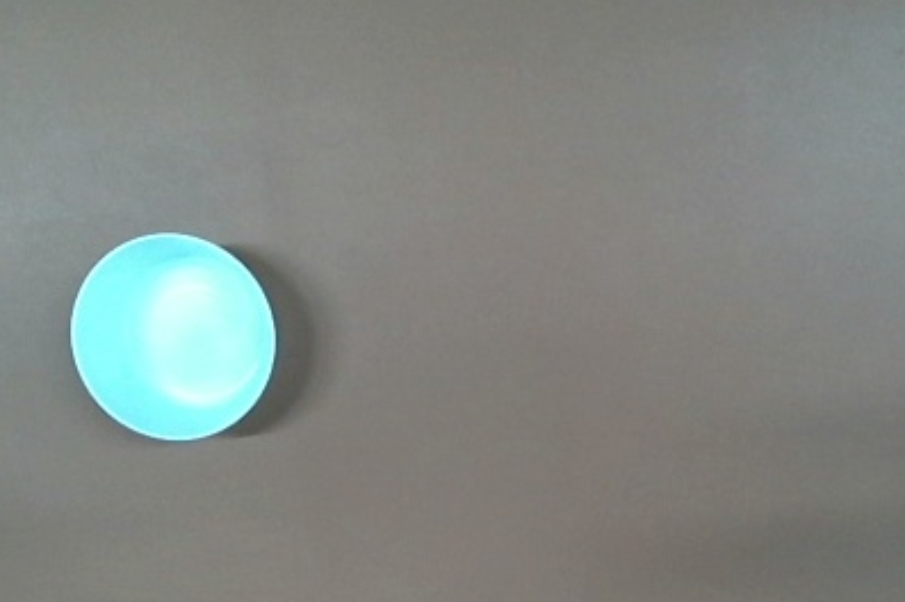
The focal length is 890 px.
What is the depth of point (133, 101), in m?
0.53
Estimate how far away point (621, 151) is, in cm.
52.6
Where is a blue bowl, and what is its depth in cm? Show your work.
Pixel: (172, 331)
Opposite edges: (173, 233), (173, 438)
Span in pixels = 438 - 233 = 205 px
Real span ~ 12.3 cm
Depth = focal length * real span / span in pixels = 890 * 12.3 / 205 = 53.4 cm
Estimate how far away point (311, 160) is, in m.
0.53
